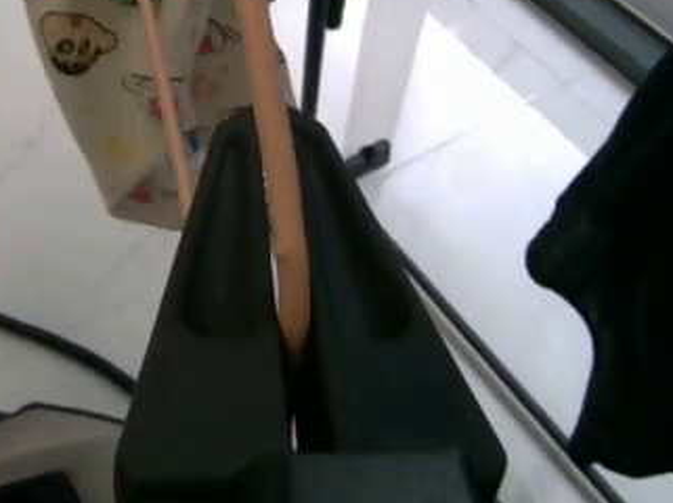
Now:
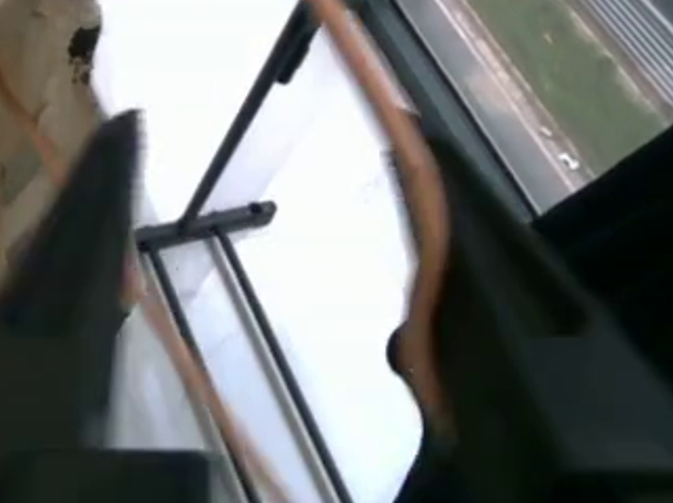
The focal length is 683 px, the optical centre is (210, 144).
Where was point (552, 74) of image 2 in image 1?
out of view
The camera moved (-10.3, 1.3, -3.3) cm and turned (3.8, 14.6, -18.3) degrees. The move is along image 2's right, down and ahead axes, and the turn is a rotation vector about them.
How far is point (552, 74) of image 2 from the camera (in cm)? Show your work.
Same point in image 1: out of view, so can't triangulate
Estimated depth ~ 152.3 cm
